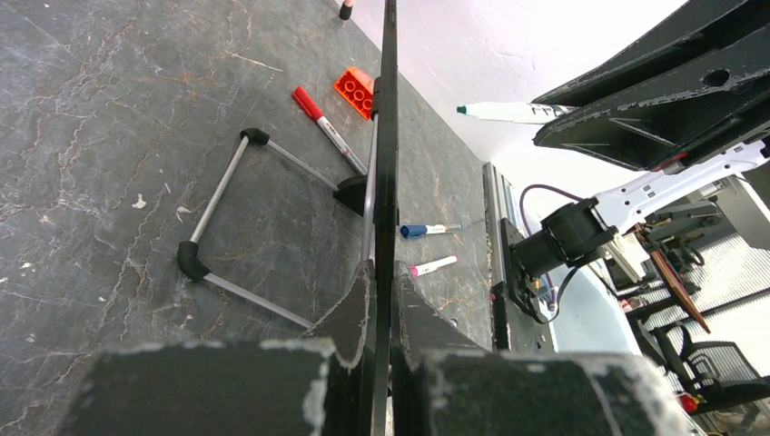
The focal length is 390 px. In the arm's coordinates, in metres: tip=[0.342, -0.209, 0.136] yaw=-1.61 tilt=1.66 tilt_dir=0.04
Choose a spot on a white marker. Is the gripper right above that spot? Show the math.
White marker: at (420, 270)
Going straight down, the gripper lands at: (233, 379)
Error right in the picture ≈ 0.162 m
Error up in the picture ≈ 0.164 m
Picture right, in the arm's axes = (cos(yaw), sin(yaw)) = (cos(-1.61), sin(-1.61)) = (-0.039, -0.999)
Picture up, in the arm's axes = (-sin(yaw), cos(yaw)) = (0.999, -0.039)
Move = error right × picture right + error up × picture up = 0.162 × (-0.039, -0.999) + 0.164 × (0.999, -0.039) = (0.158, -0.168) m
New position = tip + move = (0.342, -0.209) + (0.158, -0.168) = (0.500, -0.377) m
Length of the move = √(0.158² + (-0.168)²) = 0.231 m
Lined up (within 0.02 m)? 0.231 ≥ 0.02, so no
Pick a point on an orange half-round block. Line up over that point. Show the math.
Orange half-round block: at (354, 85)
Going straight down, the gripper lands at: (233, 379)
Error right in the picture ≈ 0.040 m
Error up in the picture ≈ 0.386 m
Picture right, in the arm's axes = (cos(yaw), sin(yaw)) = (cos(-1.61), sin(-1.61)) = (-0.039, -0.999)
Picture up, in the arm's axes = (-sin(yaw), cos(yaw)) = (0.999, -0.039)
Move = error right × picture right + error up × picture up = 0.040 × (-0.039, -0.999) + 0.386 × (0.999, -0.039) = (0.384, -0.055) m
New position = tip + move = (0.342, -0.209) + (0.384, -0.055) = (0.726, -0.264) m
Length of the move = √(0.384² + (-0.055)²) = 0.388 m
Lined up before the move (within 0.02 m)? 0.388 ≥ 0.02, so no
